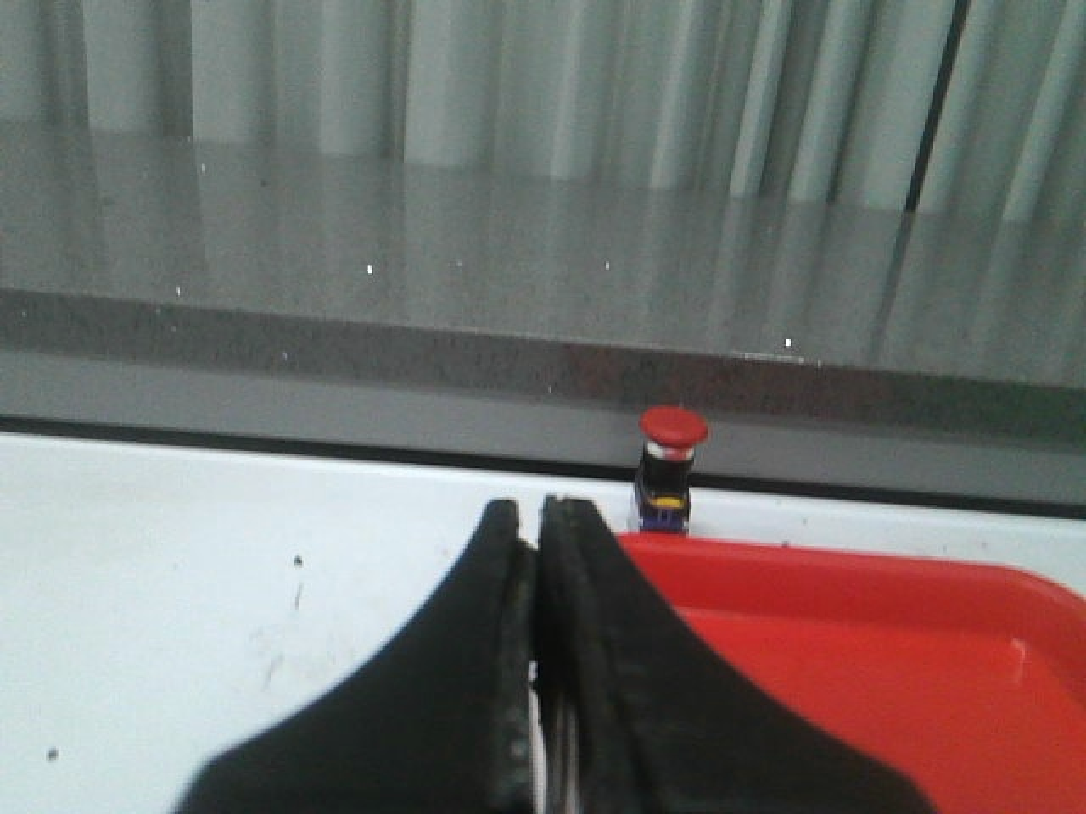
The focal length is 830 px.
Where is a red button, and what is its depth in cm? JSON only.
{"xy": [671, 463], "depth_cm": 46.8}
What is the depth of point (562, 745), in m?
0.090
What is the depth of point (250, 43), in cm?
107.8
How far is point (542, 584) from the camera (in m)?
0.112
